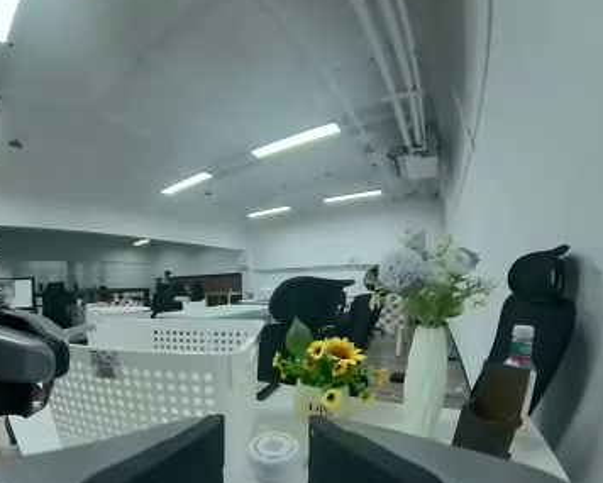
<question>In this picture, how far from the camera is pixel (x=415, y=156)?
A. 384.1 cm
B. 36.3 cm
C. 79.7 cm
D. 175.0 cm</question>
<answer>A. 384.1 cm</answer>
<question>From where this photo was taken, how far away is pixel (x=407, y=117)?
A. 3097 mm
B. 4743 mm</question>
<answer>A. 3097 mm</answer>
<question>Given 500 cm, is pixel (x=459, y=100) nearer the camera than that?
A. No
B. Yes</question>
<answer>B. Yes</answer>
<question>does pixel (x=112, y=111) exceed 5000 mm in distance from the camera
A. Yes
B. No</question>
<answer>B. No</answer>
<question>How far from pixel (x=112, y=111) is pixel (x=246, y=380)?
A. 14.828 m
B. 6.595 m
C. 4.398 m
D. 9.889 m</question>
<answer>C. 4.398 m</answer>
